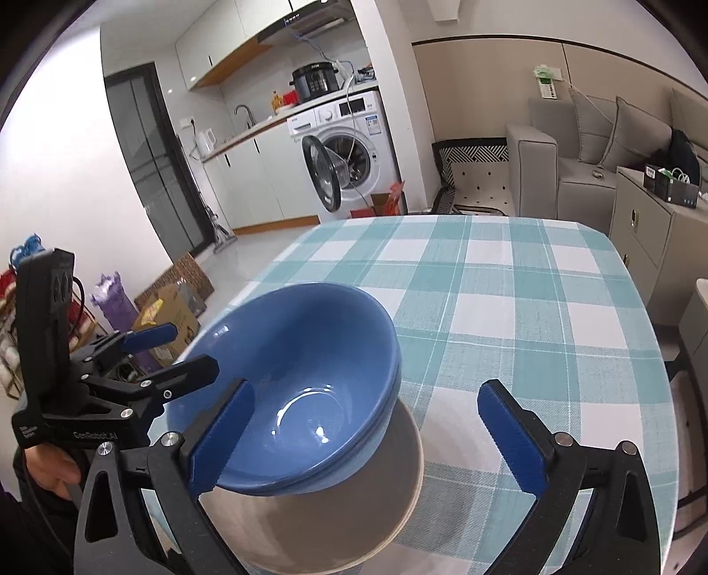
- Tell me how far into the scene the spot at pixel x=482, y=471 sits, measured from the camera.
- 17.5 cm
- Compare the depth of the spot at pixel x=259, y=157 and the spot at pixel x=476, y=423; which is closer to the camera?
- the spot at pixel x=476, y=423
- whats closer to the camera the spot at pixel x=395, y=521 or the spot at pixel x=321, y=298
- the spot at pixel x=395, y=521
- How far is the spot at pixel x=203, y=247 from where the picture was taken?
- 220.6 cm
- From where this photo was taken, how far away is the spot at pixel x=447, y=256?
- 42.2 cm
- how far is it the spot at pixel x=447, y=256 to the spot at pixel x=476, y=423
- 28.2 cm
